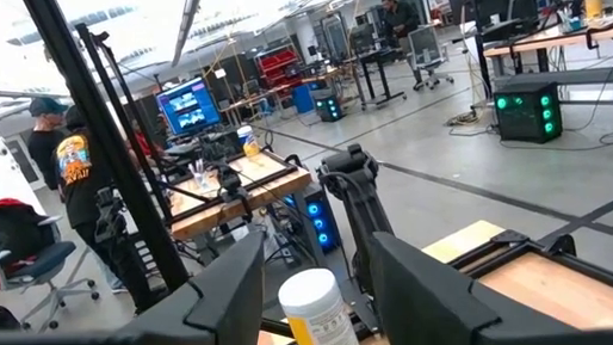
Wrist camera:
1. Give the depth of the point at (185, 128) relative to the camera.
11.1 feet
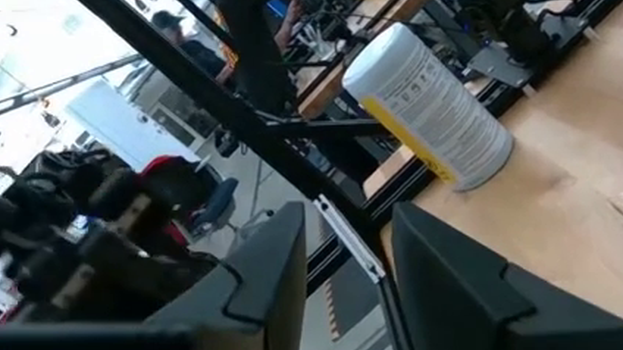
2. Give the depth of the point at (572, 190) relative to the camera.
1.6 feet
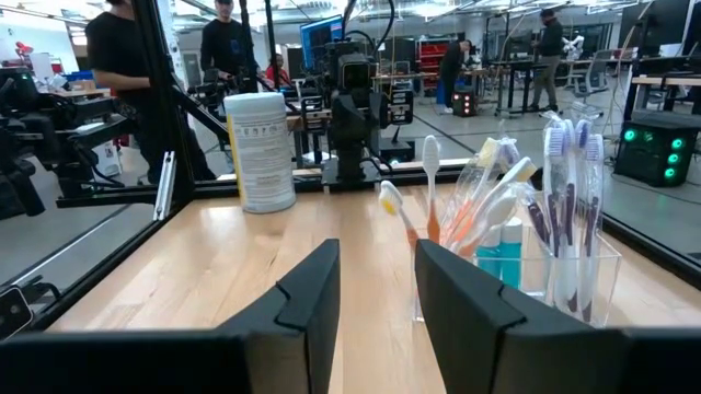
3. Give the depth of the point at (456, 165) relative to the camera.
2.6 feet
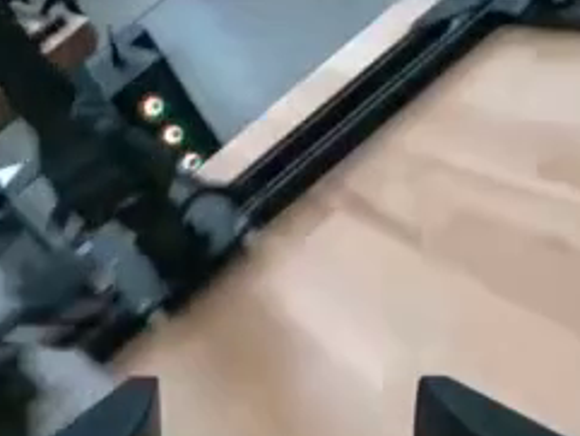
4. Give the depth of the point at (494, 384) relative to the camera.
1.5 feet
